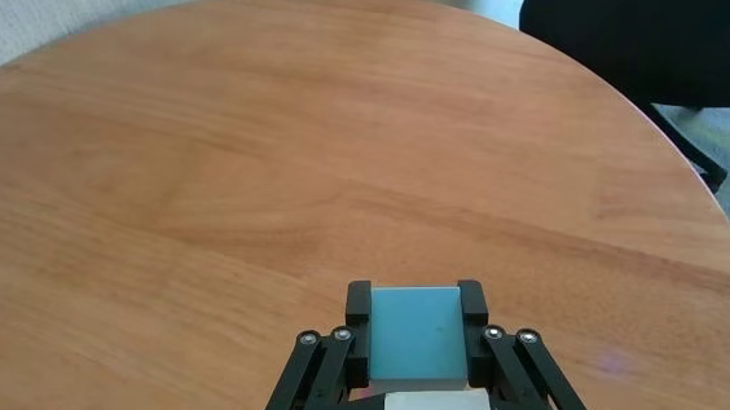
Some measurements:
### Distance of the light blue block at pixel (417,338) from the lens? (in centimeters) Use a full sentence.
The depth of the light blue block at pixel (417,338) is 15.4 cm.

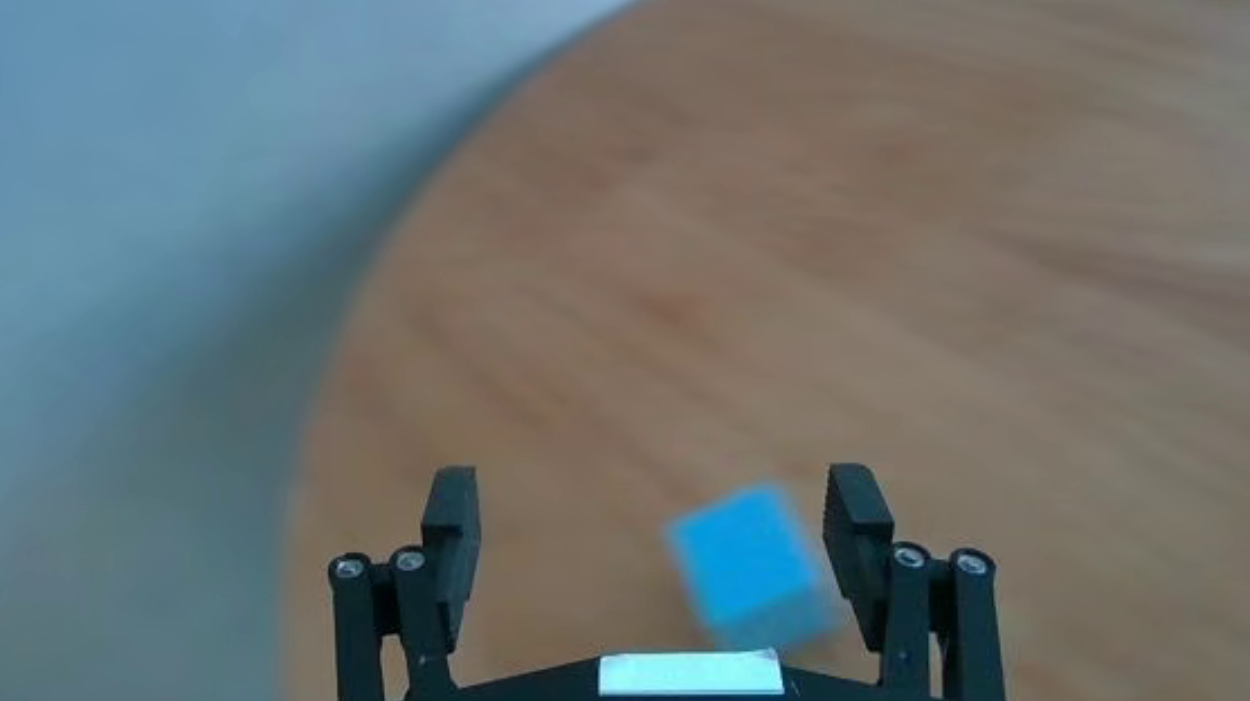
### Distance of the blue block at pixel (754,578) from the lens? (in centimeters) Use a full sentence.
The depth of the blue block at pixel (754,578) is 21.8 cm.

